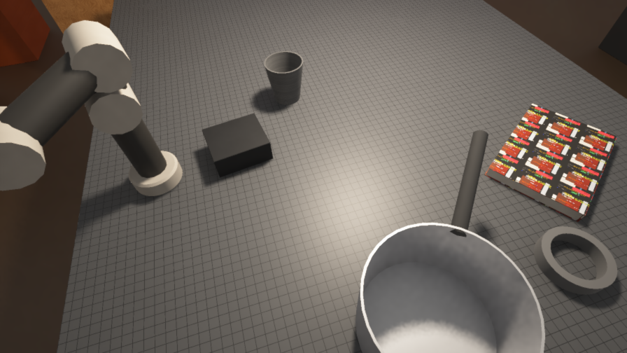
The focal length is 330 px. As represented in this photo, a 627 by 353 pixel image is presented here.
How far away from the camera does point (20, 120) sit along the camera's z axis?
1.239 feet

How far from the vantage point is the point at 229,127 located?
66.3 centimetres

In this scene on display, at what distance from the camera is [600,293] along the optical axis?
486mm

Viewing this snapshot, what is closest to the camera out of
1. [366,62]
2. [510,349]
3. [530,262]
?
[510,349]

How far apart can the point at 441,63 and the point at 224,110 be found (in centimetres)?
57.1

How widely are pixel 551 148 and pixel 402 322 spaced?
18.21 inches

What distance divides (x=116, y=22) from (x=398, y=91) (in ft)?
3.04

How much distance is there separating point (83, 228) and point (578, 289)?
801 millimetres

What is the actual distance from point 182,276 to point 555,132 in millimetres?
756

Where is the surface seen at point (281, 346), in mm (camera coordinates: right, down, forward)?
(-44, 234, 453)

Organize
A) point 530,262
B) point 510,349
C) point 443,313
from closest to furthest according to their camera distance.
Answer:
1. point 510,349
2. point 443,313
3. point 530,262

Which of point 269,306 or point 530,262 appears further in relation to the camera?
point 530,262

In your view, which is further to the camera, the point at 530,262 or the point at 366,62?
the point at 366,62

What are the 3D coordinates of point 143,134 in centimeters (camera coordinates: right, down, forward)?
(-28.1, -6.9, 54.2)

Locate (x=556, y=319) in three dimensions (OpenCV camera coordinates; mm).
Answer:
(345, 203, 465)

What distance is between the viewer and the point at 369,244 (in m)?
0.55

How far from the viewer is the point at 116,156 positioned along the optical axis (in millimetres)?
686

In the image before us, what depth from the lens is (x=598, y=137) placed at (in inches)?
25.70

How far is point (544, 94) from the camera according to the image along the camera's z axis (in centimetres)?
77.4

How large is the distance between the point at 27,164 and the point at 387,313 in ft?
1.62

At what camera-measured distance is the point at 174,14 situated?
1.08 metres

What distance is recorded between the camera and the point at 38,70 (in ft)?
7.21
